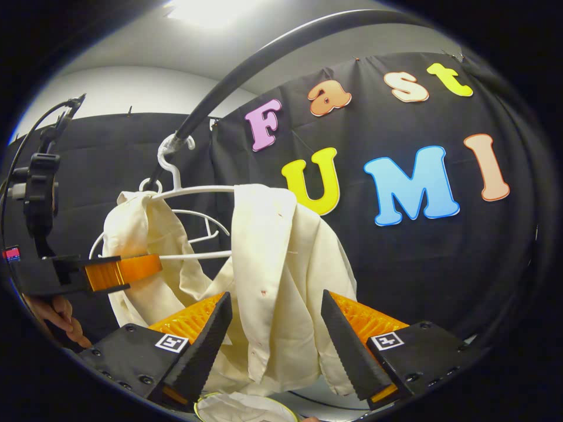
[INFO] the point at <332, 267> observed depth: 8 in.
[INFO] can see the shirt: Yes.
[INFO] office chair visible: No.
